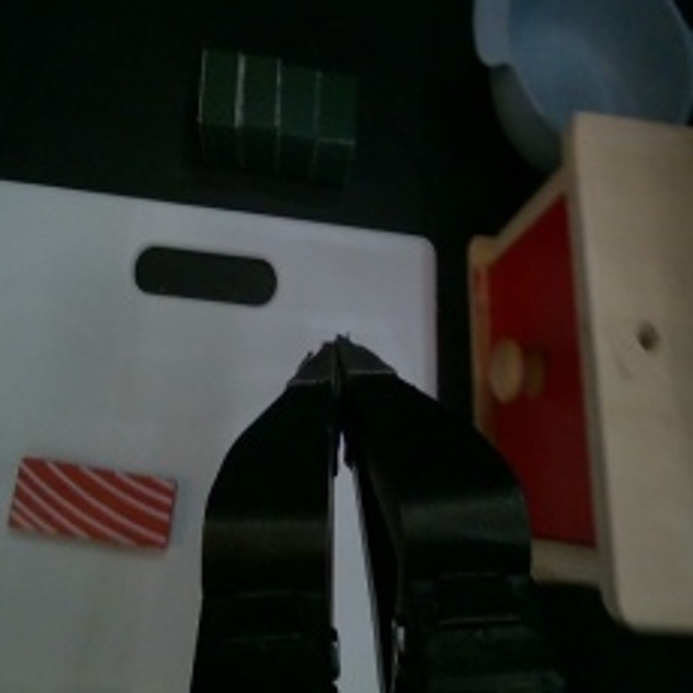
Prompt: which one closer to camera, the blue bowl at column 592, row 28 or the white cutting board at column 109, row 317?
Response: white cutting board

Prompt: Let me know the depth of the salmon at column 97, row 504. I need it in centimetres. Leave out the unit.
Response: 21.8

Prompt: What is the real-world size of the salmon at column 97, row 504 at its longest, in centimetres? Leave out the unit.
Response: 7.2

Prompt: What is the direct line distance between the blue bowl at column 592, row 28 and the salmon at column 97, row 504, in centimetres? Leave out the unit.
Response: 33.9

